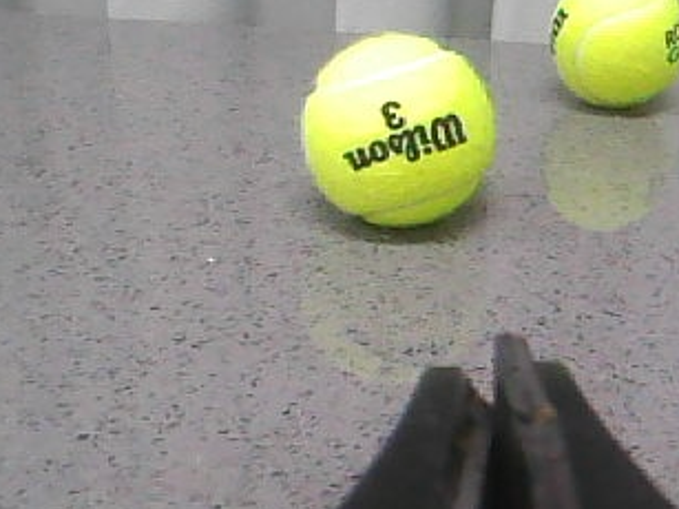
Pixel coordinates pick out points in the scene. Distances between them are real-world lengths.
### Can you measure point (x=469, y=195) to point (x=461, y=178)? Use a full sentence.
Measured in 3D, the distance from point (x=469, y=195) to point (x=461, y=178) is 0.7 inches.

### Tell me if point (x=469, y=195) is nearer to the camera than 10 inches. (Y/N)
N

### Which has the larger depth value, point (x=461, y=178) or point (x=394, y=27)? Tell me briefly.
For point (x=461, y=178) versus point (x=394, y=27), the deeper object is point (x=394, y=27).

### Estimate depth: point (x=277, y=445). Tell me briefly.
Along the camera's viewing axis, point (x=277, y=445) is 11.0 inches out.

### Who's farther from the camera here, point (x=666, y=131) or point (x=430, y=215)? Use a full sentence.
Comparing how far point (x=666, y=131) and point (x=430, y=215) are from the camera, the farther is point (x=666, y=131).

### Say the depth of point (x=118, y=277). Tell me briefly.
The camera sees point (x=118, y=277) at a depth of 14.5 inches.

